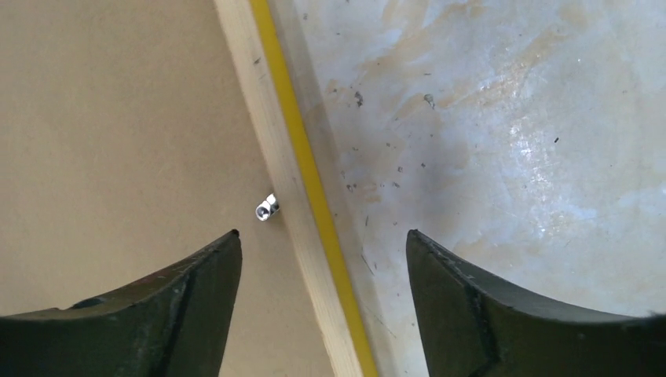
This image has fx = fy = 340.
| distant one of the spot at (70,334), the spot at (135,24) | The spot at (135,24) |
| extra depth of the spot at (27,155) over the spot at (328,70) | 5.1 centimetres |
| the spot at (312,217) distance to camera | 15.8 centimetres |
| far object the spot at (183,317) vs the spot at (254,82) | The spot at (254,82) |
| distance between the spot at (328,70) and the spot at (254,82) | 3.3 centimetres |
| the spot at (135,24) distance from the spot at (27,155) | 11.3 centimetres |
